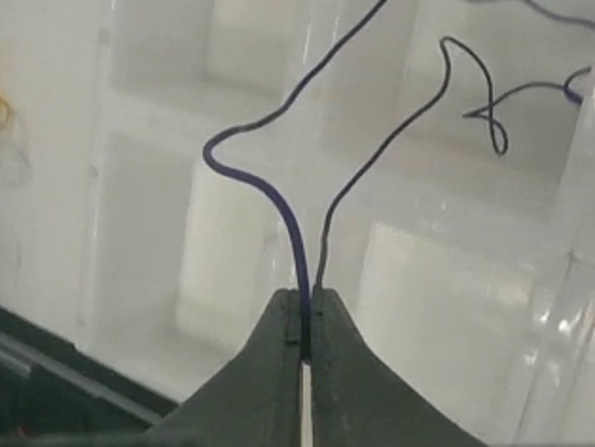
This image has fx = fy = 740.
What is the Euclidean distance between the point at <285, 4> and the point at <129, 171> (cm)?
12.2 centimeters
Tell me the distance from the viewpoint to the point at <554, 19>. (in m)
0.326 meters
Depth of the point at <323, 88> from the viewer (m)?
0.309 meters
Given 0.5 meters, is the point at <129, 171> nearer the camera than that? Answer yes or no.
Yes
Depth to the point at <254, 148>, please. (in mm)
333 millimeters
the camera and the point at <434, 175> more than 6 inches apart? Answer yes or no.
Yes
